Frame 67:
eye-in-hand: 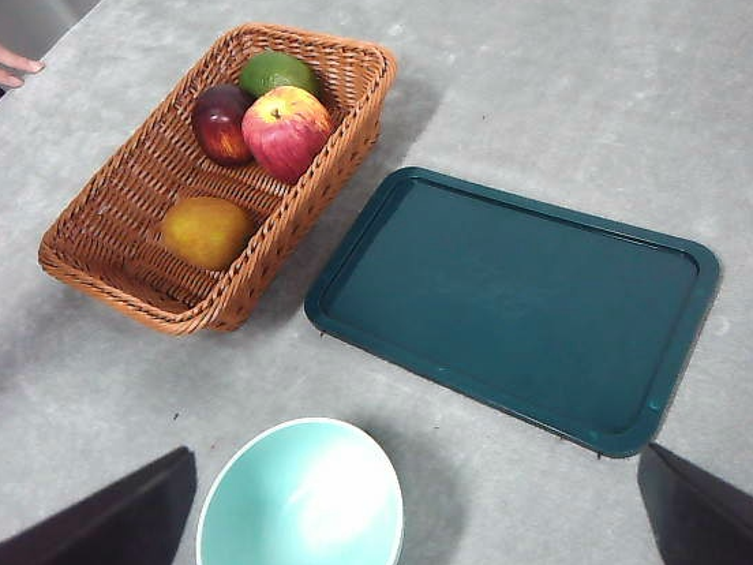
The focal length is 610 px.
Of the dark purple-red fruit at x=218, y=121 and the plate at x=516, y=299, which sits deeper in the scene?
dark purple-red fruit

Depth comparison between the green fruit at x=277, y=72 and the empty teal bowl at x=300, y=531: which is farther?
green fruit

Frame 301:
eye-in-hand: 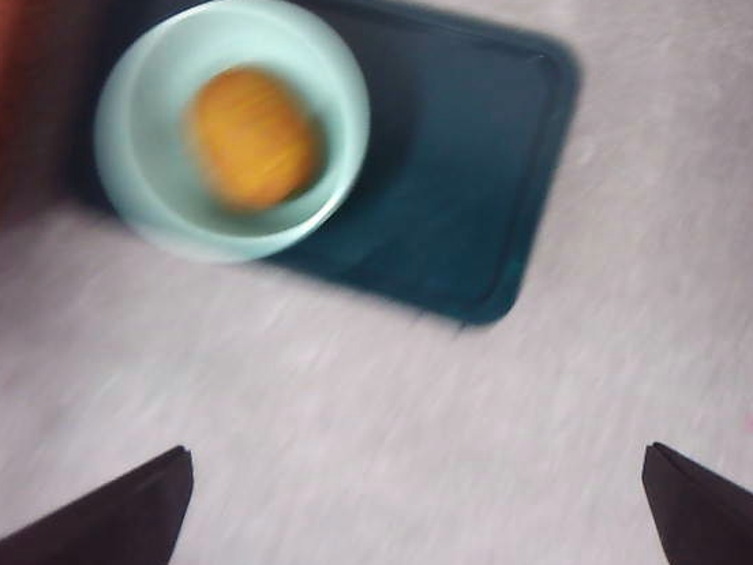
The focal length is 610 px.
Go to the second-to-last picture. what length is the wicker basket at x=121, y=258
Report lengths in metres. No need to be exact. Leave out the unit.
0.29

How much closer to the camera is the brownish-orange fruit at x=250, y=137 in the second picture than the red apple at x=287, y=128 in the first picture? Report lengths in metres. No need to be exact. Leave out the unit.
0.17

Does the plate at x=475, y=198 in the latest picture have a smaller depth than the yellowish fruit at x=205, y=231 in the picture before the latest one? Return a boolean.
True

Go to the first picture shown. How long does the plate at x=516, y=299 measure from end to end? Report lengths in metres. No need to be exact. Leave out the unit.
0.27

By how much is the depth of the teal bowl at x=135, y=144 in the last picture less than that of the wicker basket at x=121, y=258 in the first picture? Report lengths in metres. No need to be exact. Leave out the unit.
0.24

